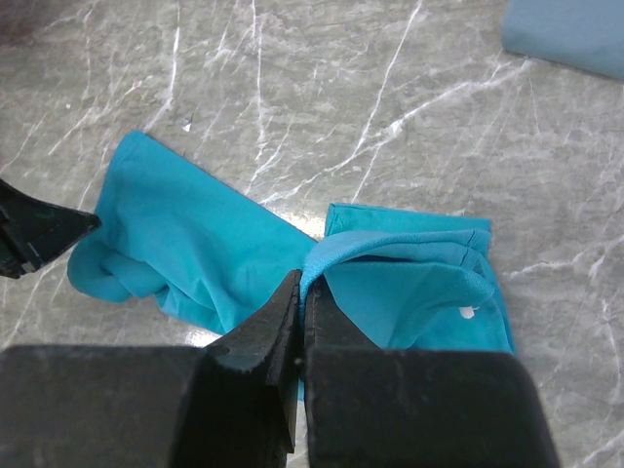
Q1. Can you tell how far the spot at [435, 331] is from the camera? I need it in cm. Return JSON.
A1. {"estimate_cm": 30.3}

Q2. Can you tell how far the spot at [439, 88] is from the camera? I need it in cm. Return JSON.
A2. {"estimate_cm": 37.3}

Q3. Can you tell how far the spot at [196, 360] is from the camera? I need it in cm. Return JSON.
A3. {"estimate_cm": 3.3}

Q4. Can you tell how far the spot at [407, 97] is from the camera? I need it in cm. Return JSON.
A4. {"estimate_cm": 38.0}

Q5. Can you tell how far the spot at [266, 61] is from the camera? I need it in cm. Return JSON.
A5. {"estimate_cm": 42.1}

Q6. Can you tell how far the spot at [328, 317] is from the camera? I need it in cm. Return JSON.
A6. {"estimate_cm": 9.5}

